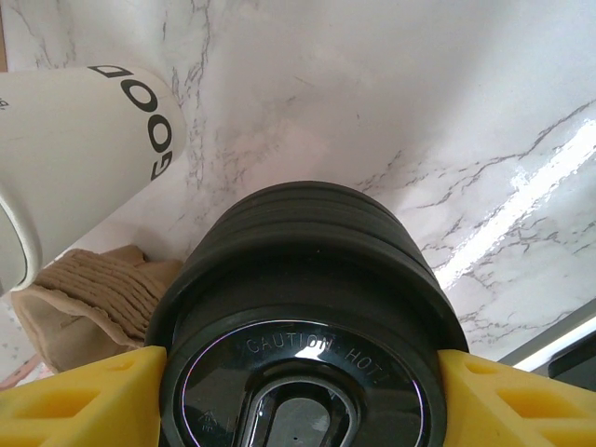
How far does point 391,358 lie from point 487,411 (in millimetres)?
20

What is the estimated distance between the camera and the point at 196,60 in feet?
0.62

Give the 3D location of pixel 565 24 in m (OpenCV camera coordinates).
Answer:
(0.094, -0.071, 0.128)

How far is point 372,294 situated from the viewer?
8.3 cm

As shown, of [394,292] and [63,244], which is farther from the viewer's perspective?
[63,244]

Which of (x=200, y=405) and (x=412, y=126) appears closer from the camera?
(x=200, y=405)

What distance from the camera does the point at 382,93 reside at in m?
0.16

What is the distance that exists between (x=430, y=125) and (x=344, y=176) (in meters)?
0.05

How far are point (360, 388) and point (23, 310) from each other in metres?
0.25

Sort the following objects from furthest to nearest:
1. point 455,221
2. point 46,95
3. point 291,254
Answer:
point 455,221 > point 46,95 > point 291,254

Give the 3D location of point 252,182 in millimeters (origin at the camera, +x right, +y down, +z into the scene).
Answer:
(-27, -26, 216)

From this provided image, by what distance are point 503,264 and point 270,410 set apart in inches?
5.75

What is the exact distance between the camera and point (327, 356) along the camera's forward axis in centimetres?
8.0

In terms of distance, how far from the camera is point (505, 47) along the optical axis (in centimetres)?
13.7

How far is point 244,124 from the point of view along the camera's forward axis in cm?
19.8

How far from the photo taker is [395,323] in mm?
79

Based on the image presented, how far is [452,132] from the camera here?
0.16 meters

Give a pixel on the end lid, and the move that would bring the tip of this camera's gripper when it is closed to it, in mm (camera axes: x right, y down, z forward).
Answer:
(298, 410), offset (0, 8, -8)
